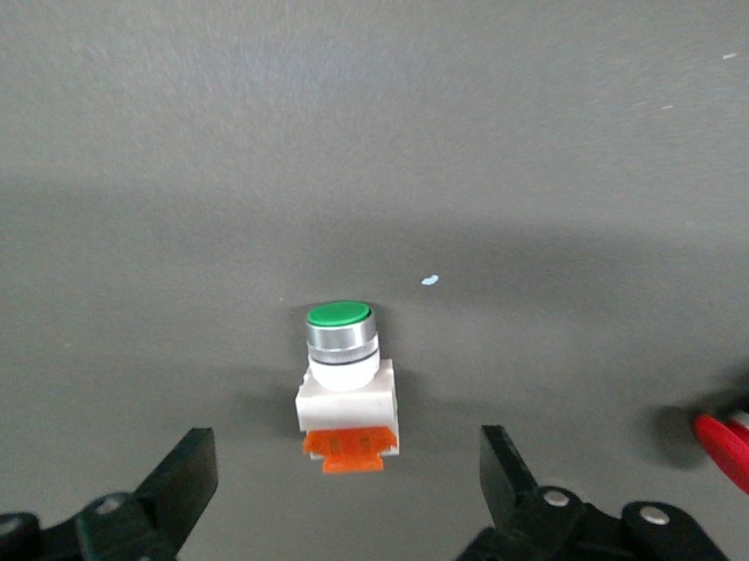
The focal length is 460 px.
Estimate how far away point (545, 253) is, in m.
0.181
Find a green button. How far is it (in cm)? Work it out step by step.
Location: (336, 314)
Edges: (308, 314), (370, 314)
Size in the image = 370 − 308 = 62 px
Actual size ≈ 2.4 cm
Depth = focal length × actual size ÷ size in the image = 460 × 2.4 ÷ 62 = 17.8 cm
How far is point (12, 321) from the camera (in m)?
0.194
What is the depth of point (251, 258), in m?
0.185
